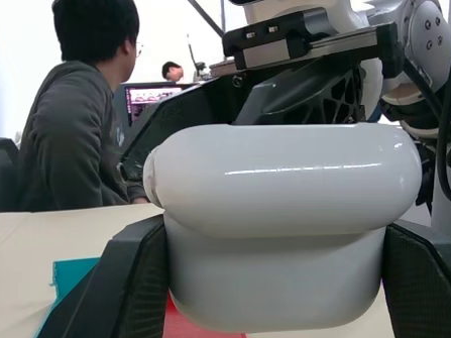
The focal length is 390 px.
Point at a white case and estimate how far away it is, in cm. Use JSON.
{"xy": [278, 227], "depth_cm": 7.9}
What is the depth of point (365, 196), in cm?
7.7
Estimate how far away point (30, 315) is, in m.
0.373
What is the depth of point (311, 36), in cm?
14.3
